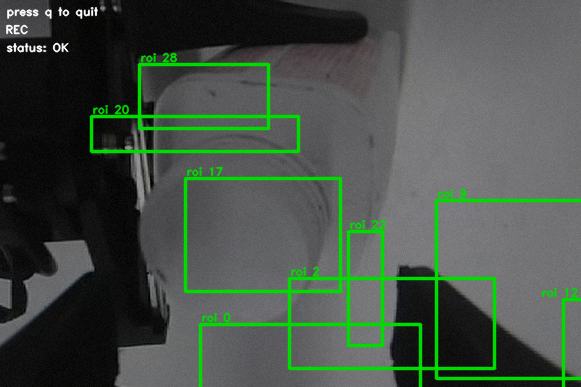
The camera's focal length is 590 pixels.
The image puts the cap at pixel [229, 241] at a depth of 5 inches.
